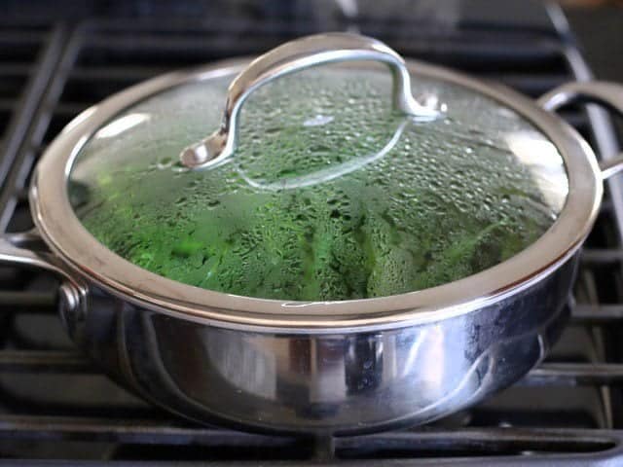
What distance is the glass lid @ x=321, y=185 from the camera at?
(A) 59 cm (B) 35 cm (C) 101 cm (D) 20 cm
A
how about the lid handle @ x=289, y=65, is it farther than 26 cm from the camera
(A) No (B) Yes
B
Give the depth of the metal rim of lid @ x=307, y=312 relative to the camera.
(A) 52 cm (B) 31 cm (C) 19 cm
A
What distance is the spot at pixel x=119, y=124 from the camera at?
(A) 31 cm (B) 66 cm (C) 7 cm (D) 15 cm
B
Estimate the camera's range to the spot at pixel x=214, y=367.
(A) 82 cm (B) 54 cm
B
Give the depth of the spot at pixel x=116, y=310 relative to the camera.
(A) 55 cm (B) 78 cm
A
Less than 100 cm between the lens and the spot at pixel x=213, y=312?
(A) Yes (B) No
A
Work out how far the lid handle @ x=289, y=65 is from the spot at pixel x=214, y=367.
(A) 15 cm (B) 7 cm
A
